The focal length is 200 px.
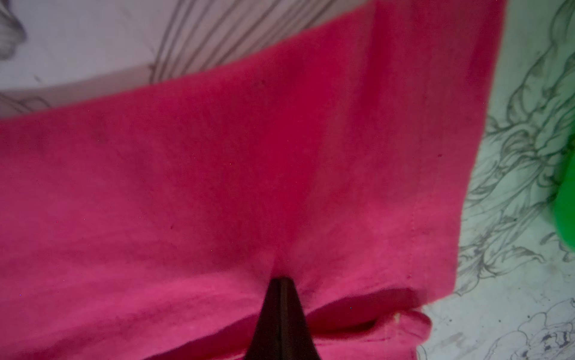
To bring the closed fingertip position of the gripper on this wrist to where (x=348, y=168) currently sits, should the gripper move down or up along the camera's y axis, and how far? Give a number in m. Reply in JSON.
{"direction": "up", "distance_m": 0.054}

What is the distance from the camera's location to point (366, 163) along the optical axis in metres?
0.080

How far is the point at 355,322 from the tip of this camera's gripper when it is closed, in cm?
5.4

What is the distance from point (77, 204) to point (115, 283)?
0.033m

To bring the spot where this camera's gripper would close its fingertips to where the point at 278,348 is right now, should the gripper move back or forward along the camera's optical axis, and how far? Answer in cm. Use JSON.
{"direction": "back", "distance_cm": 3.4}

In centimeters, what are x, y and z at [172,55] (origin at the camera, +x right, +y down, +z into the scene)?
(-3.3, -3.4, 6.0)

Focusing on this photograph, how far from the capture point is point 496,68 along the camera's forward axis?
7.4 centimetres

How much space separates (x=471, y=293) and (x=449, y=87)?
12.0 cm

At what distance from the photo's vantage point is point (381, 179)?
84mm

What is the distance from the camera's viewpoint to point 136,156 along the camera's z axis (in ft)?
0.219

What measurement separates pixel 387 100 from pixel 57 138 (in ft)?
0.353

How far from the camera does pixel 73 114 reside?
0.060 metres

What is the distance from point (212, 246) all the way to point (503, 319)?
0.643 ft

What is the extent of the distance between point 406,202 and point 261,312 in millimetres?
74

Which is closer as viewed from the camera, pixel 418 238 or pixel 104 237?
pixel 104 237

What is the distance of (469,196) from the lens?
0.094m

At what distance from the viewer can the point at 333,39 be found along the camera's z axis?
63mm

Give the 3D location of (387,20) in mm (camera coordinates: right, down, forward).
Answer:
(33, -46, 63)

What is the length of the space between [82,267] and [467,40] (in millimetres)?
155

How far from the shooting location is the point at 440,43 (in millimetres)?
67

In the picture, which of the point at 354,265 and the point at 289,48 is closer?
the point at 289,48

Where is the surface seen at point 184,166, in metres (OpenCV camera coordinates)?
(-0.035, -0.004, 0.070)

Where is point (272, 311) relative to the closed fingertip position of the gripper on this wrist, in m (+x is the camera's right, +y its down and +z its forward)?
(-0.004, -0.005, -0.022)

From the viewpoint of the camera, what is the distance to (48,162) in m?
0.063

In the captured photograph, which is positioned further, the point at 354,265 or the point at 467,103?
the point at 354,265
